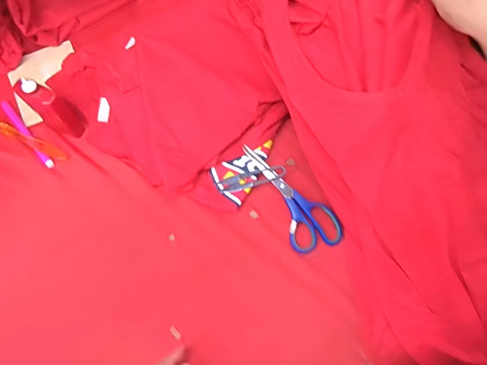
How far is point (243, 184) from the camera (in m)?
0.506
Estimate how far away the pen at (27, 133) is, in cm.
52.7
